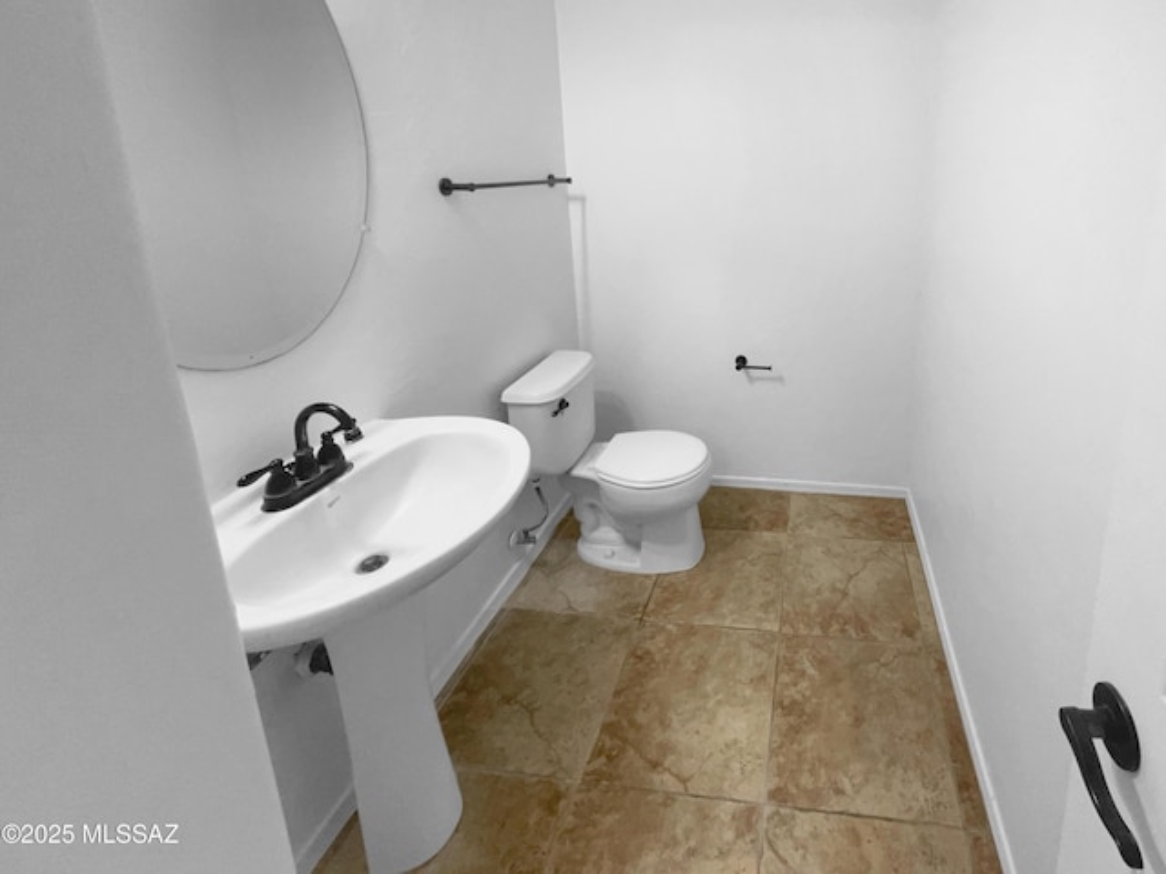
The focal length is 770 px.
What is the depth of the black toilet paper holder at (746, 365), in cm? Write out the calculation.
Edges: (734, 366), (772, 366)
Actual size: about 15.1 cm
Apparent size = 772 - 734 = 38 px
Distance from the camera = focal length * actual size / apparent size = 770 * 15.1 / 38 = 306.0 cm
